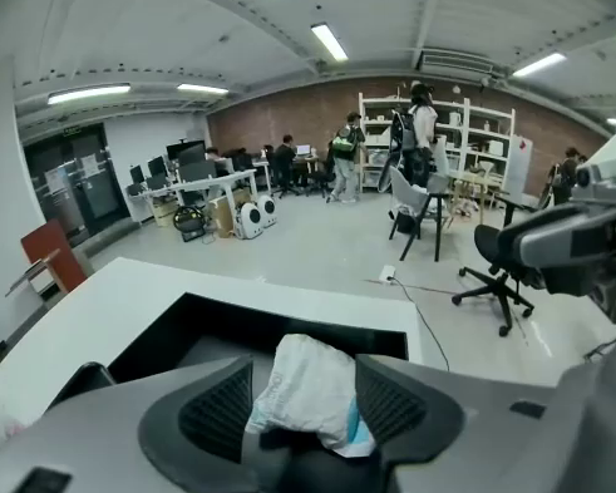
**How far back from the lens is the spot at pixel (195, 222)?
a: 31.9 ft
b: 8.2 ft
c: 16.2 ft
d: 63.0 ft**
b: 8.2 ft

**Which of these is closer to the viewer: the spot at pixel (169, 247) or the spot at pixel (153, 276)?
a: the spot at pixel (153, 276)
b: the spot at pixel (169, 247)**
a: the spot at pixel (153, 276)

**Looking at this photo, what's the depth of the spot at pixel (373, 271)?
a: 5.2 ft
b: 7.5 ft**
a: 5.2 ft

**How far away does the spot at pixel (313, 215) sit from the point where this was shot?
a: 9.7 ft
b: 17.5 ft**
a: 9.7 ft

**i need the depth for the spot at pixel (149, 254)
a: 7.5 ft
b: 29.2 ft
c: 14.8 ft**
a: 7.5 ft

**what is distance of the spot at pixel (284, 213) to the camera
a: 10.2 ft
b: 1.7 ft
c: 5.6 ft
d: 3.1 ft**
a: 10.2 ft

